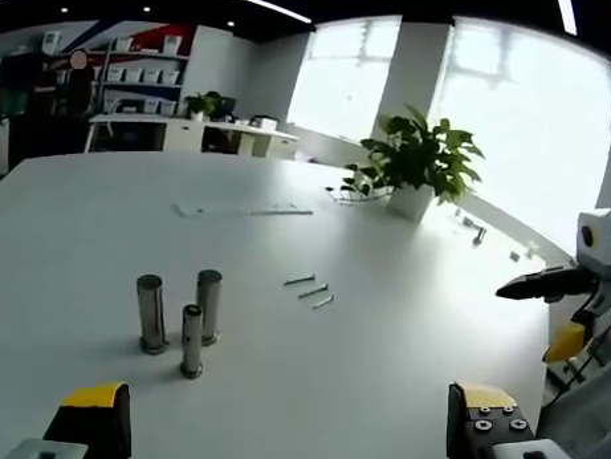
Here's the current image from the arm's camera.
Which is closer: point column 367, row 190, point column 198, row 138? point column 367, row 190
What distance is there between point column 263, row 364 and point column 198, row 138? 284.2 centimetres
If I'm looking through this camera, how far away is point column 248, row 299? 29.0 centimetres
